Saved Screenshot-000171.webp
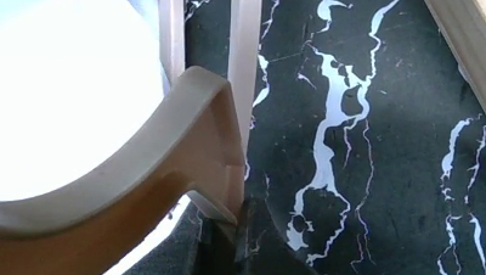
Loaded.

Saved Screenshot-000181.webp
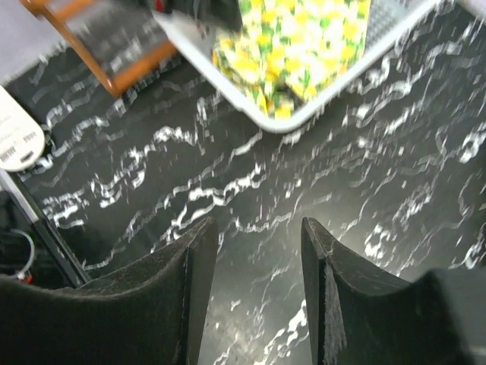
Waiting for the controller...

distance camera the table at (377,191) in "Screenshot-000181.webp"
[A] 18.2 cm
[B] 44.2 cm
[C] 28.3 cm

[B] 44.2 cm

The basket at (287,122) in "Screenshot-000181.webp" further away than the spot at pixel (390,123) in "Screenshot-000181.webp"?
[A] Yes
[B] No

[B] No

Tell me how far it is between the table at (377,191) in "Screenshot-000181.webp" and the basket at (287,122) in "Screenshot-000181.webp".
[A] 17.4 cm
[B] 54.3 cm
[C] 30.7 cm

[A] 17.4 cm

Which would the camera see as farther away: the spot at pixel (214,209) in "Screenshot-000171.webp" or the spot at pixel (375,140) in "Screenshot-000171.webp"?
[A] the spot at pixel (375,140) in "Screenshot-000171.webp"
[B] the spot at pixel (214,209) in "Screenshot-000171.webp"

[A] the spot at pixel (375,140) in "Screenshot-000171.webp"

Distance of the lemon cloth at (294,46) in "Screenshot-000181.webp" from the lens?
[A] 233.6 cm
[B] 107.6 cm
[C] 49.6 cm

[C] 49.6 cm

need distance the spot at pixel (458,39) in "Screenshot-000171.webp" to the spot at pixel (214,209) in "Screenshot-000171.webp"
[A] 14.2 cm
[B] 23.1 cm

[A] 14.2 cm

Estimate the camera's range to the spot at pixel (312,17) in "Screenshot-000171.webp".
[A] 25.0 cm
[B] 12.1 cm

[A] 25.0 cm

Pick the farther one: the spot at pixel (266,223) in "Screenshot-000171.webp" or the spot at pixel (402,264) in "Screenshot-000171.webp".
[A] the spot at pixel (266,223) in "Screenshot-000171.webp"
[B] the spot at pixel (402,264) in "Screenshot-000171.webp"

[B] the spot at pixel (402,264) in "Screenshot-000171.webp"

